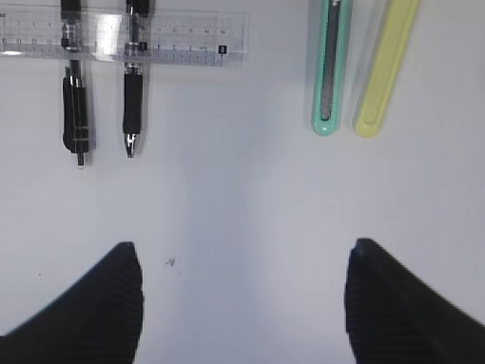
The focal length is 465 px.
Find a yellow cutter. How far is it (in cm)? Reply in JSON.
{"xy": [394, 41], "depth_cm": 28.0}
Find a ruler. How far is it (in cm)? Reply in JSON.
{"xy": [114, 39], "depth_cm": 29.9}
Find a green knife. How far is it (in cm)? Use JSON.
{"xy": [334, 41], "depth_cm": 28.3}
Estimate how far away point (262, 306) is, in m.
0.316
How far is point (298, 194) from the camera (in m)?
0.304
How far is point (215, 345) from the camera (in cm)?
32.3
